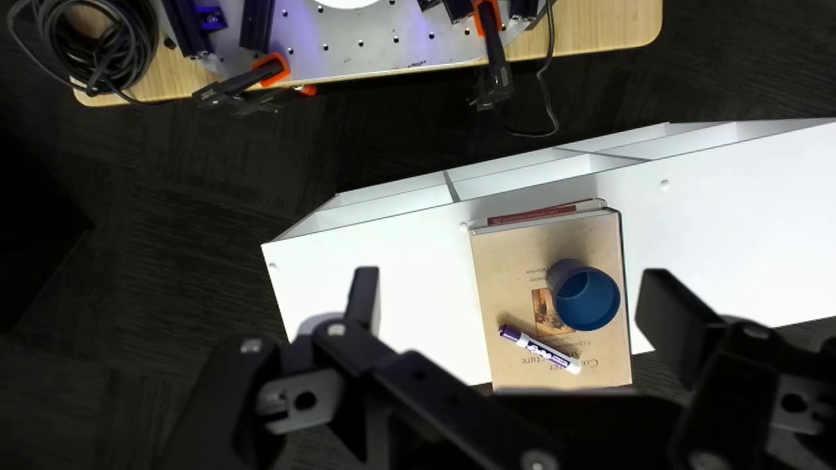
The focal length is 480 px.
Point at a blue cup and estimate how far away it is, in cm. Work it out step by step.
Position in the image: (584, 288)
Endpoints: (553, 302), (615, 282)
Size in pixels = √((615 − 553)² + (302 − 282)²) = 65 px
Physical size ≈ 7.9 cm
Depth = focal length × physical size / size in pixels = 480 × 7.9 / 65 = 58.3 cm
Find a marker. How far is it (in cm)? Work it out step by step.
Position in the image: (562, 360)
Endpoints: (499, 328), (580, 369)
Size in pixels = √((580 − 499)² + (369 − 328)²) = 91 px
Physical size ≈ 12.2 cm
Depth = focal length × physical size / size in pixels = 480 × 12.2 / 91 = 64.4 cm
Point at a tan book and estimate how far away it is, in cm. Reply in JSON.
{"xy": [514, 252], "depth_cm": 62.6}
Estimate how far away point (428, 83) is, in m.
1.263
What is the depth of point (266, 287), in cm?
139.7
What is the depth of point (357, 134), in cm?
129.4
